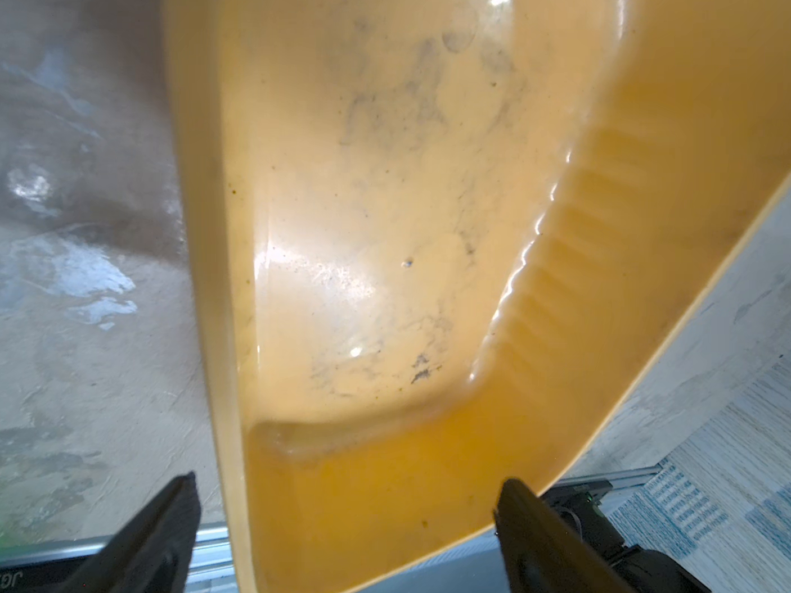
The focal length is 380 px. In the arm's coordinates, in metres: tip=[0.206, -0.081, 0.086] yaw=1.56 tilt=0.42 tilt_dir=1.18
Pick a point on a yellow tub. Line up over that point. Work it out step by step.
Yellow tub: pixel (490, 152)
Spot straight below the gripper: (286, 318)
Error right in the picture: about 0.083 m
Error up in the picture: about 0.052 m
Picture right, in the arm's axes = (cos(yaw), sin(yaw)) = (cos(1.56), sin(1.56)) = (0.011, 1.000)
Picture up, in the arm's axes = (-sin(yaw), cos(yaw)) = (-1.000, 0.011)
Move = error right * picture right + error up * picture up = 0.083 * (0.011, 1.000) + 0.052 * (-1.000, 0.011) = (-0.051, 0.084) m
Target = tip + move = (0.206, -0.081) + (-0.051, 0.084) = (0.155, 0.003) m
Length of the move = sqrt((-0.051)^2 + 0.084^2) = 0.098 m
Lined up before the move (within 0.02 m)? 0.098 >= 0.02, so no
